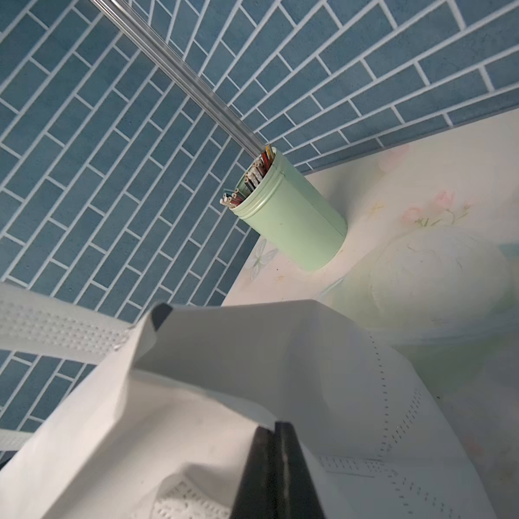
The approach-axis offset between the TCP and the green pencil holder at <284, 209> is 33.9 centimetres.
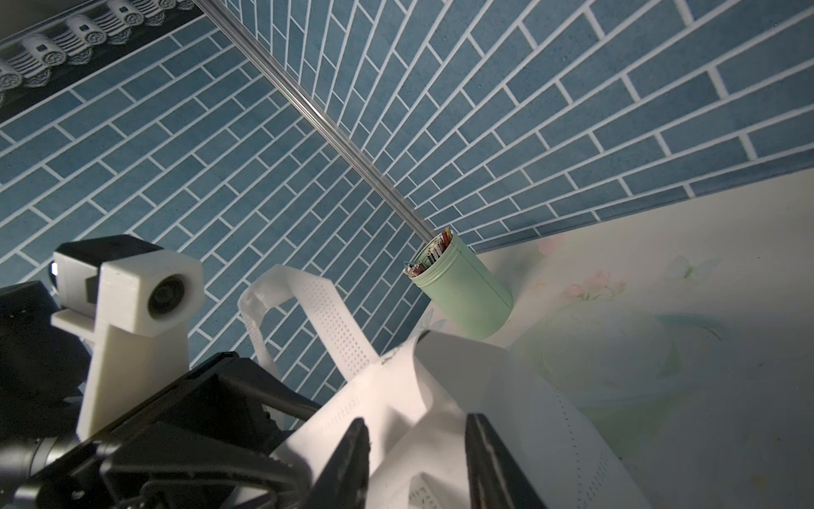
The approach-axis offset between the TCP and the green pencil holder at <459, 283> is 33.9 centimetres.
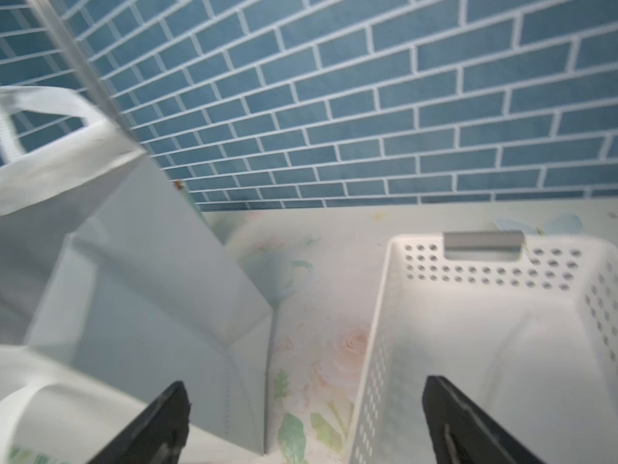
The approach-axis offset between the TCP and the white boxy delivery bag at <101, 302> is 7.3 centimetres.
